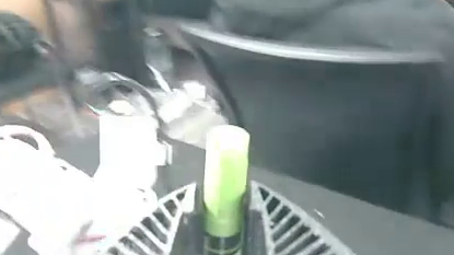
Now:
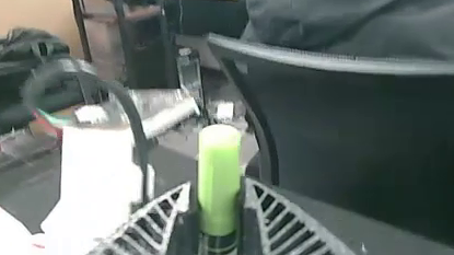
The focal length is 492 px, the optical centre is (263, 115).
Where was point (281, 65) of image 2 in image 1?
[249, 53]
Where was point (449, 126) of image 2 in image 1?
[393, 106]
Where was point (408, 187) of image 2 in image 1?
[360, 159]
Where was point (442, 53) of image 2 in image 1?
[388, 43]
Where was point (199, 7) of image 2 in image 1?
out of view
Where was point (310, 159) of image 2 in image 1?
[275, 136]
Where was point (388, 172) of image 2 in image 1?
[343, 146]
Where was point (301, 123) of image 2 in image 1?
[267, 104]
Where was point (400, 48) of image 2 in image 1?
[353, 39]
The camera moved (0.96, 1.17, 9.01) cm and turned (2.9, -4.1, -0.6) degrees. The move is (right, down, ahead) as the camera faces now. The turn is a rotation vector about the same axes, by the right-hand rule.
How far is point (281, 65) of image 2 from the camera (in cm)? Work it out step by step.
Same point in image 1: (249, 53)
Lens distortion: small
Without the rotation = (249, 53) rotated by (-2.9, 4.1, 0.6) degrees = (285, 78)
Disparity in y = 78 − 65 = 13 px
Pixels from centre = 78 − 115 = -37 px
Depth = (focal length × move down − pixels from centre × move ahead) / disparity = (492 × 1.17 − (-37) × 9.01) / 13 = (575.64 − (-333.37)) / 13 = 909.01 / 13 = 69.9 cm
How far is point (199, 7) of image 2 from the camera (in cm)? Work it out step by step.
Same point in image 1: out of view, so can't triangulate
Depth ≈ 229.5 cm
